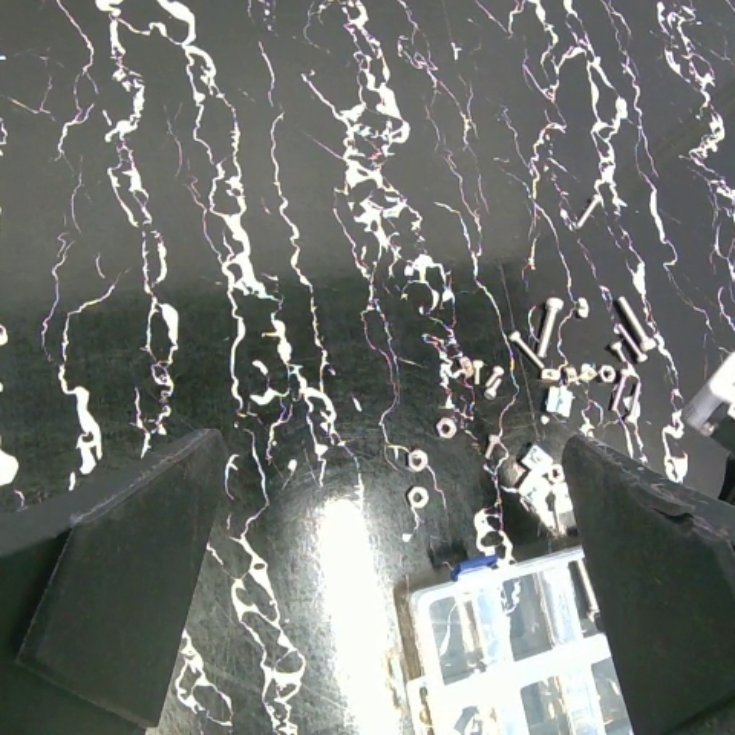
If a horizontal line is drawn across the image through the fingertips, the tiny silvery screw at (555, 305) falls above it.
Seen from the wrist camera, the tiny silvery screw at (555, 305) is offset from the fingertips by 118 mm right.
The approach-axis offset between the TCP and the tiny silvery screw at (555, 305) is 256 mm.
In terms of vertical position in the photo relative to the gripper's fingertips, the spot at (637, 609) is further down.
